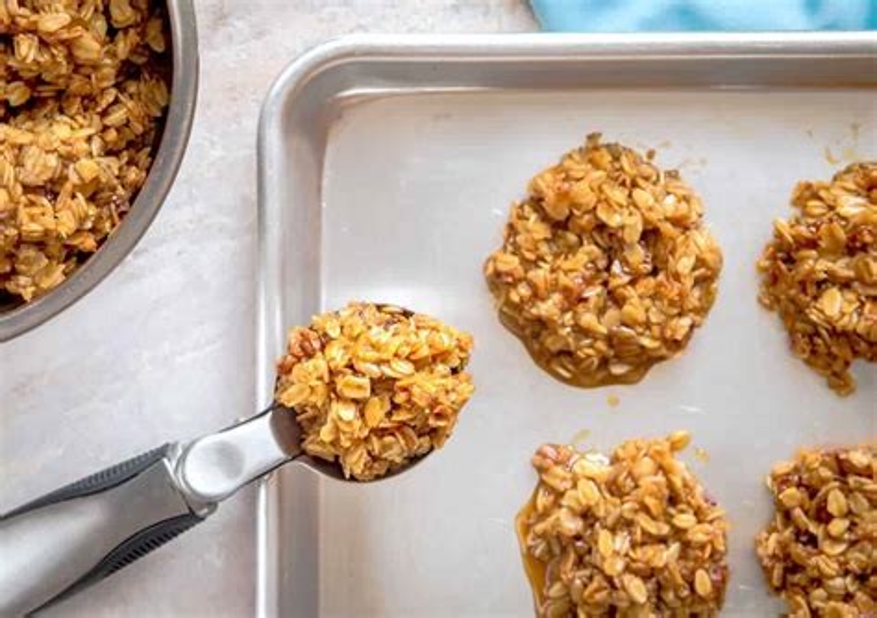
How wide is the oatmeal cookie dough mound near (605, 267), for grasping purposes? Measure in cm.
around 7.4cm
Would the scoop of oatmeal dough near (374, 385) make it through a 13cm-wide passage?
yes
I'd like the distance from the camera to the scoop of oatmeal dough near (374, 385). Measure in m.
around 0.543m
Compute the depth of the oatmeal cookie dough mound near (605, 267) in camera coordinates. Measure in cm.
around 60.1cm
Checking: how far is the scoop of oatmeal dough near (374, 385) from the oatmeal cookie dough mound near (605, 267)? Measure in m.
around 0.097m
